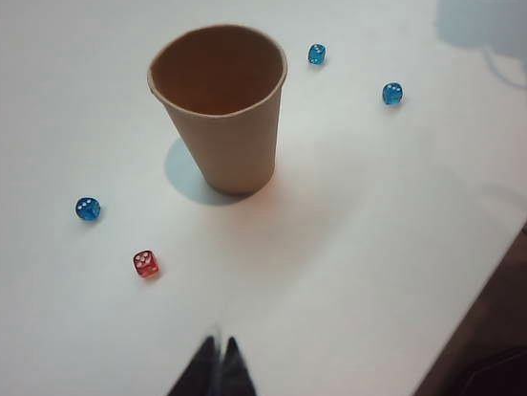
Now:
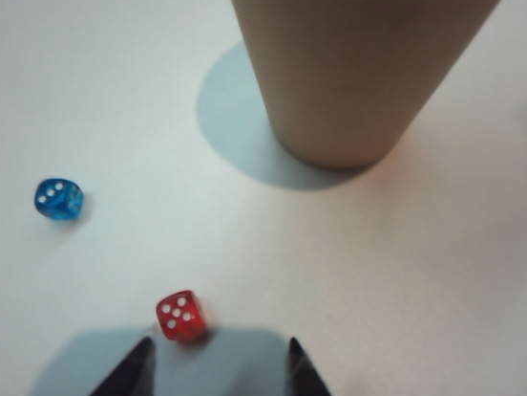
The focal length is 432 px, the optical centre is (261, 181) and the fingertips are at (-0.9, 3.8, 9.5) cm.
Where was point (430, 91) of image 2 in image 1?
[272, 147]
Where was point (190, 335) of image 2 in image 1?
[149, 271]
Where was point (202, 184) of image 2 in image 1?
[166, 203]
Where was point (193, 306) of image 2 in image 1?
[151, 257]
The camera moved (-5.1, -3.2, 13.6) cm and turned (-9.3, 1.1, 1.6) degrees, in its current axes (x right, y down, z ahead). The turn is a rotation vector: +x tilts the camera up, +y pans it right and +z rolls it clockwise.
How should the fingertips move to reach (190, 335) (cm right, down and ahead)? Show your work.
Match in image 1: (149, 271)
Lens distortion: small
Corrected for the turn = (149, 271) rotated by (9.3, -1.1, -1.6) degrees = (144, 203)
Disparity in y = 203 − 335 = -132 px
Pixels from centre = 203 − 181 = 22 px
Depth = (focal length × move down − pixels from centre × move ahead) ÷ disparity = (432 × (-3.2) − 22 × 13.6) ÷ (-132) = (-1382.4 − 299.2) ÷ (-132) = -1681.6 ÷ (-132) = 12.7 cm
Right of the camera = (x − centre x) × depth ÷ focal length = (190 − 261) × 12.7 ÷ 432 = -2.1 cm
Down from the camera = (y − centre y) × depth ÷ focal length = (335 − 181) × 12.7 ÷ 432 = 4.5 cm
Offset = (right, down, depth) − fingertips = (-2.1, 4.5, 12.7) − (-0.9, 3.8, 9.5) = (-1.2, 0.7, 3.2) cm
Would the fingertips close on that exact spot? no
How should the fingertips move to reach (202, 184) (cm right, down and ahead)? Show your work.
Match in image 1: (166, 203)
Lens distortion: small
Corrected for the turn = (166, 203) rotated by (9.3, -1.1, -1.6) degrees = (156, 135)
Disparity in y = 135 − 184 = -49 px
Pixels from centre = 135 − 181 = -46 px
Depth = (focal length × move down − pixels from centre × move ahead) ÷ disparity = (432 × (-3.2) − (-46) × 13.6) ÷ (-49) = (-1382.4 − (-625.6)) ÷ (-49) = -756.8 ÷ (-49) = 15.4 cm
Right of the camera = (x − centre x) × depth ÷ focal length = (202 − 261) × 15.4 ÷ 432 = -2.1 cm
Down from the camera = (y − centre y) × depth ÷ focal length = (184 − 181) × 15.4 ÷ 432 = 0.1 cm
Offset = (right, down, depth) − fingertips = (-2.1, 0.1, 15.4) − (-0.9, 3.8, 9.5) = (-1.2, -3.7, 5.9) cm
Would the fingertips close on that exact spot? no
